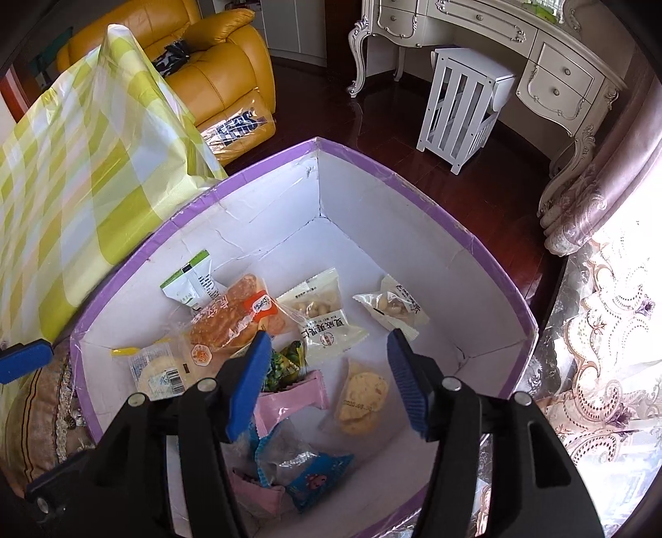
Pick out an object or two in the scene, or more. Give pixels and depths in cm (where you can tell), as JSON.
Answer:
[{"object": "pink snack pack", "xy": [293, 399], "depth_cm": 18.7}, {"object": "yellow armchair", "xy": [206, 70], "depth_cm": 61.3}, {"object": "bread pack", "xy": [232, 318], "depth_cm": 20.6}, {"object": "purple-rimmed white box", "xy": [393, 214], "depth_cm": 20.7}, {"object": "yellow checked cloth", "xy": [83, 165]}]

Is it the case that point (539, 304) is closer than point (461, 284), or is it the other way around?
point (461, 284)

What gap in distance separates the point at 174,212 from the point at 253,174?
0.071 m

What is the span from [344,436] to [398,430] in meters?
0.052

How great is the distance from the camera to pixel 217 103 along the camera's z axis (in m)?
0.707

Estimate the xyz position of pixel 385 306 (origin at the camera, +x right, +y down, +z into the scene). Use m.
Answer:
(0.050, 0.030, 0.223)

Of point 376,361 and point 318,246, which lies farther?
point 318,246

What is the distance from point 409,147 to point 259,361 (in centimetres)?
116.6

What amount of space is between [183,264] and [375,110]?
132.5 cm

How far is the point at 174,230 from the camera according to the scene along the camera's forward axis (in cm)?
17.8

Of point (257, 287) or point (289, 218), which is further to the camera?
point (289, 218)

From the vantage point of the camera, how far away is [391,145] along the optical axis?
1.020 m

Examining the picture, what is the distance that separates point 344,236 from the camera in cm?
29.0

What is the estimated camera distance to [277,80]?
1.354 meters

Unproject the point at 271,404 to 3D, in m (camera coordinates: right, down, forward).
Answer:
(-0.045, 0.101, 0.174)

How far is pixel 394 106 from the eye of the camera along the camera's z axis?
117.2cm

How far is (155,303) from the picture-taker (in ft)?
0.673

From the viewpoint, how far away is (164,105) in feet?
0.512
